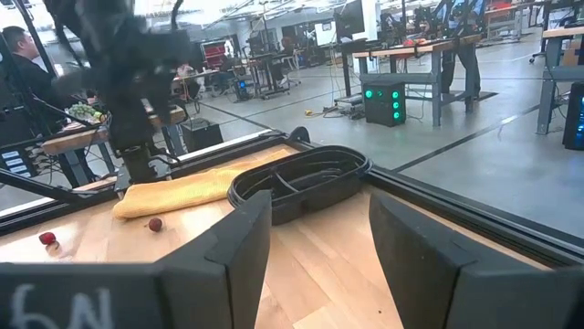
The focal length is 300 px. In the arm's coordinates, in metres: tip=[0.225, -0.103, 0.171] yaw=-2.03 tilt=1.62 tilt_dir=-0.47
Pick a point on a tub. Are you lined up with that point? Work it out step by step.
Tub: at (301, 178)
Going straight down, the gripper lands: below the picture
Gap right in the picture ~ -0.019 m
Gap up in the picture ~ 0.408 m
Picture right, in the arm's axes = (cos(yaw), sin(yaw)) = (cos(-2.03), sin(-2.03)) = (-0.443, -0.896)
Picture up, in the arm's axes = (-sin(yaw), cos(yaw)) = (0.896, -0.443)
Move = gap right * picture right + gap up * picture up = -0.019 * (-0.443, -0.896) + 0.408 * (0.896, -0.443) = (0.374, -0.164) m
Target = tip + move = (0.225, -0.103) + (0.374, -0.164) = (0.599, -0.267) m
Distance to move = sqrt(0.374**2 + (-0.164)**2) = 0.408 m
Lined up (within 0.02 m)? 0.408 >= 0.02, so no
